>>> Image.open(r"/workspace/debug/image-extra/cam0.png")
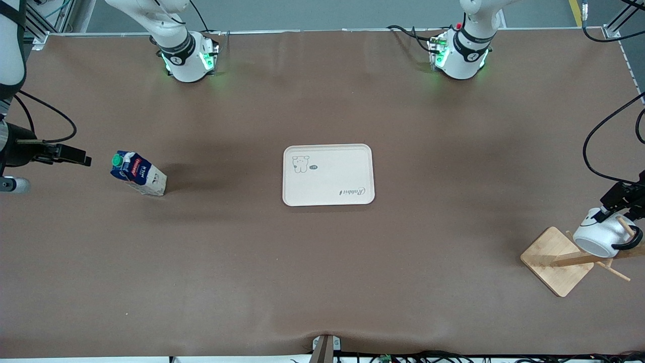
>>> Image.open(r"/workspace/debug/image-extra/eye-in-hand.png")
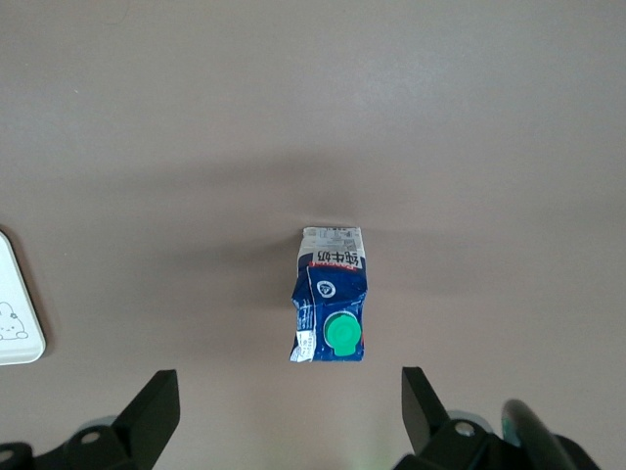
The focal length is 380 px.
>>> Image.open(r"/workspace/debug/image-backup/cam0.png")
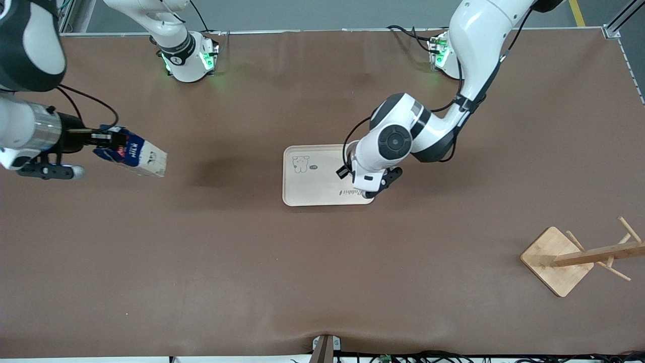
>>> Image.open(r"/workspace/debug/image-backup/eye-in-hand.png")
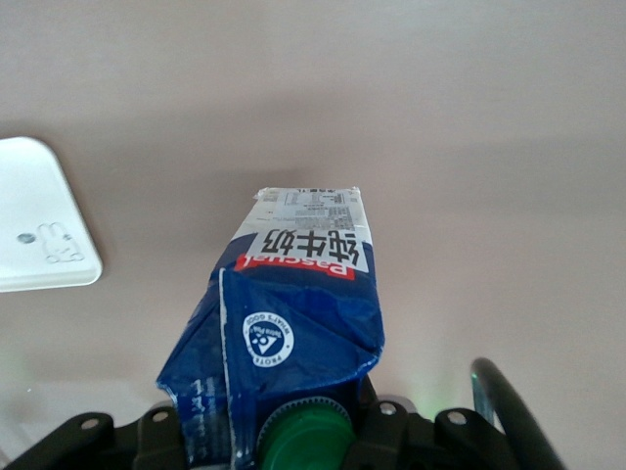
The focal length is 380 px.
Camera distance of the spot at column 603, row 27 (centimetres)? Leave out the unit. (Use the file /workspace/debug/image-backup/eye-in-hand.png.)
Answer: 37.9
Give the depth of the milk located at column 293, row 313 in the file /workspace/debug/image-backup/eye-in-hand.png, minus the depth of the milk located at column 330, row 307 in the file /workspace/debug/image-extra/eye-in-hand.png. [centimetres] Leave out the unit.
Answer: -20.6
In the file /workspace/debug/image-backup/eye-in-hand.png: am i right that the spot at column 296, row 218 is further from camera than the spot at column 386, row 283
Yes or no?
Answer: No
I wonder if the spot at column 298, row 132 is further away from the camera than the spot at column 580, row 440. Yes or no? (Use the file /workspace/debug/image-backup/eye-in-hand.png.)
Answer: No
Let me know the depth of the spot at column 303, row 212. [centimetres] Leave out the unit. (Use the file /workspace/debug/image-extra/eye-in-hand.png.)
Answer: 50.3
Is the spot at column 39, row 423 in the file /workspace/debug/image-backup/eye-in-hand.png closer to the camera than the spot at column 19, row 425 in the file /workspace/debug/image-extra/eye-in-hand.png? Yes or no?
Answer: No
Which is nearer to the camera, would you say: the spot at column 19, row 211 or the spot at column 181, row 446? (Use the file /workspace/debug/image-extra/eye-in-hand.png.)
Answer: spot at column 19, row 211
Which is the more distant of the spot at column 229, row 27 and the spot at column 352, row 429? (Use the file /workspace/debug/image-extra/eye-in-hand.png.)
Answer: spot at column 352, row 429
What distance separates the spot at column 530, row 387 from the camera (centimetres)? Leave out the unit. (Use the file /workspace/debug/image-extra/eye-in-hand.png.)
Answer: 56.8
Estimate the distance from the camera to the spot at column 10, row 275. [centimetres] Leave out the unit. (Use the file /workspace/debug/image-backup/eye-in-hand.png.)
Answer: 57.4
